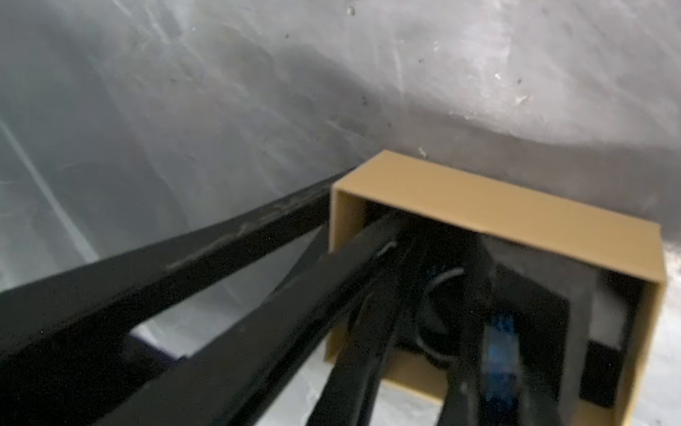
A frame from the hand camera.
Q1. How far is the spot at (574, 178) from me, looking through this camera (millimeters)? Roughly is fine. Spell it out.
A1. one hundred thirteen millimetres

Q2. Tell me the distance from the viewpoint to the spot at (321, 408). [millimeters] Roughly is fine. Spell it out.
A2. one hundred twenty-two millimetres

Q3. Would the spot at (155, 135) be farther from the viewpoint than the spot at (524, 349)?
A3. yes

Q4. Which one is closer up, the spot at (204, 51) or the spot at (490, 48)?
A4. the spot at (490, 48)

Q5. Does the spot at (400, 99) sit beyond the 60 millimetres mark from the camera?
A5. yes

